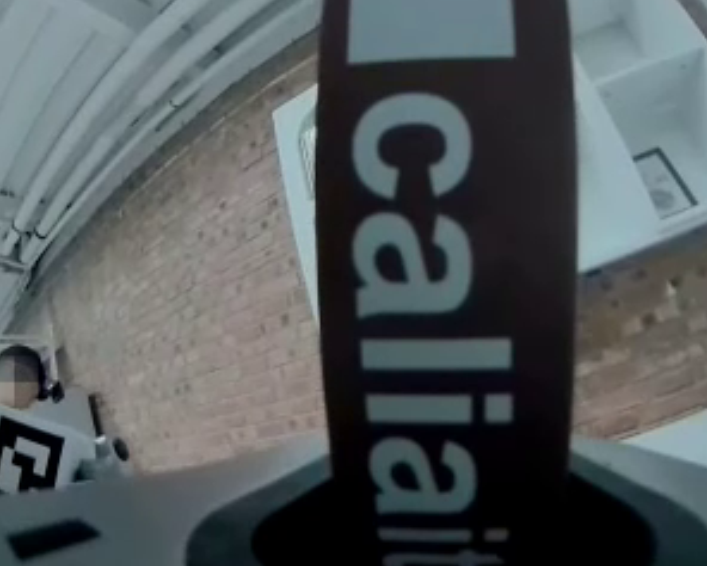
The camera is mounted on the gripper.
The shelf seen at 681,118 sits 566 mm from the camera.
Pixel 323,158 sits 56 mm from the camera.
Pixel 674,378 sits 663 mm from the camera.
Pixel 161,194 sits 1698 mm from the camera.
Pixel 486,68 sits 45 mm from the camera.
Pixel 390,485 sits 64 mm from the camera.
